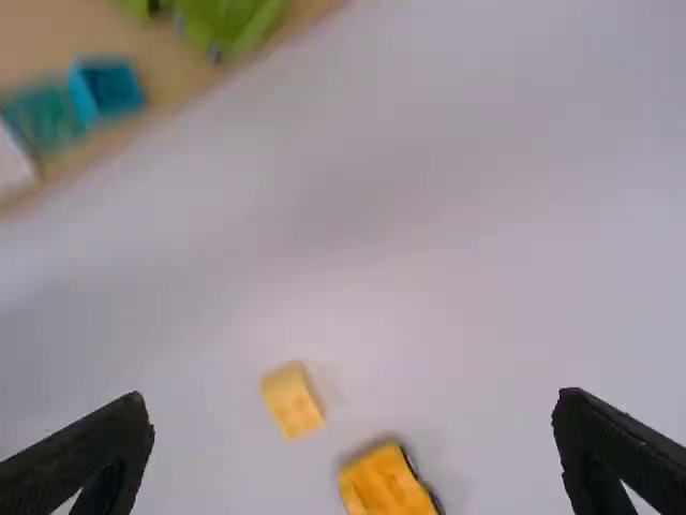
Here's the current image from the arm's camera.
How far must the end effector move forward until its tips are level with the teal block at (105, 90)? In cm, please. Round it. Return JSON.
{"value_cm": 20}
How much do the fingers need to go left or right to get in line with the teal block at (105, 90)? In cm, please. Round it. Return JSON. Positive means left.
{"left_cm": 15}
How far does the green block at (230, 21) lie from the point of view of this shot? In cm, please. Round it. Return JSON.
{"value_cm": 26}
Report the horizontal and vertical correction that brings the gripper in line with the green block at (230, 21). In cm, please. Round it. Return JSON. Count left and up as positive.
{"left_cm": 8, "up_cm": 9}
